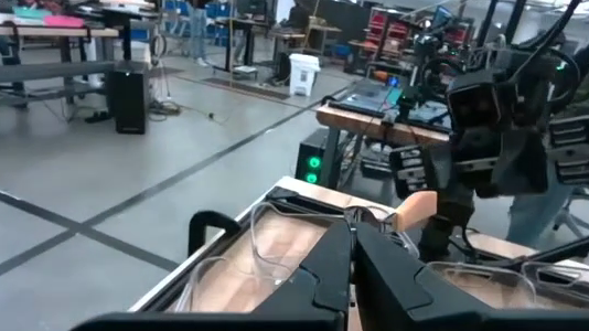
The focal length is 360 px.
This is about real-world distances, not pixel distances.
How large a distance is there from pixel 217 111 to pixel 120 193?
6.792ft

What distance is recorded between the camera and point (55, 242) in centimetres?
191.3

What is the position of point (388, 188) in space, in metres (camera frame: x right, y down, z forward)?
(0.735, 0.176, 2.732)

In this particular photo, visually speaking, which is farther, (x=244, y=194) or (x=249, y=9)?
(x=249, y=9)

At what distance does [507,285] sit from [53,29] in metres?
3.725

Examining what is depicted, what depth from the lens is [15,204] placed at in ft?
7.141

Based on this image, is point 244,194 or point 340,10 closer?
point 244,194

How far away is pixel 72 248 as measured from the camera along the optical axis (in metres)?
1.882

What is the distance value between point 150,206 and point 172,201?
14.9cm

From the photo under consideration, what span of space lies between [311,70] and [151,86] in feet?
7.218

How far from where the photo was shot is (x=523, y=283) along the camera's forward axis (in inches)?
23.43

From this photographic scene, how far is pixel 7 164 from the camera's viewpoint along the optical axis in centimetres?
258.1

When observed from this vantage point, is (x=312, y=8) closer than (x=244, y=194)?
No

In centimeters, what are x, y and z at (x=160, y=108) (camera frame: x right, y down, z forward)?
(-145.7, -61.8, 402.4)

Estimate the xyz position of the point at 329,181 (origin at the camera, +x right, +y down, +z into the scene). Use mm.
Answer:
(214, 98, 2165)

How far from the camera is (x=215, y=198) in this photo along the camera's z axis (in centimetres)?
254.3

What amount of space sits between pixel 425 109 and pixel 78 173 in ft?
7.764

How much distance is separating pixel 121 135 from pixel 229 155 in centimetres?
99.7

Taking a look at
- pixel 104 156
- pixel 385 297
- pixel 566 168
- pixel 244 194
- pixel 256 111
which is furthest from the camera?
pixel 256 111

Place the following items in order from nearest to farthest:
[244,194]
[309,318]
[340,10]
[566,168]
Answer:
[309,318]
[566,168]
[244,194]
[340,10]

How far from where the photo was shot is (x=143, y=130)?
11.272ft

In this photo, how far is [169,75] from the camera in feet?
18.050

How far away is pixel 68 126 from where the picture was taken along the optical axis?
3.368 m
